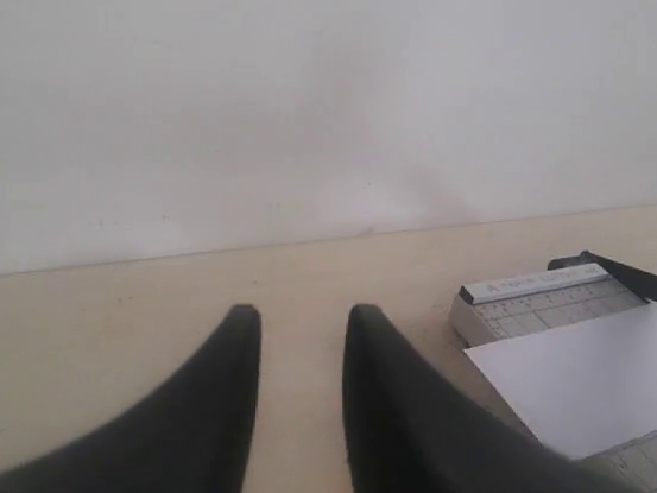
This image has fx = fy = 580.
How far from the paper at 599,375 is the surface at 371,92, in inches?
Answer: 11.9in.
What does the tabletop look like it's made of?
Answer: It looks like light-coloured wood or a wood-look surface.
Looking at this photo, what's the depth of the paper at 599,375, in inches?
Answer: 18.5in.
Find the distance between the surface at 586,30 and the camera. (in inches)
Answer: 22.7in.
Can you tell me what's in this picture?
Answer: Two dark gripper fingers reach over a light tan table against a plain white wall, with a paper cutter holding a white sheet of paper on the right.
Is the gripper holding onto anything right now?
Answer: No, nothing is between its fingers.
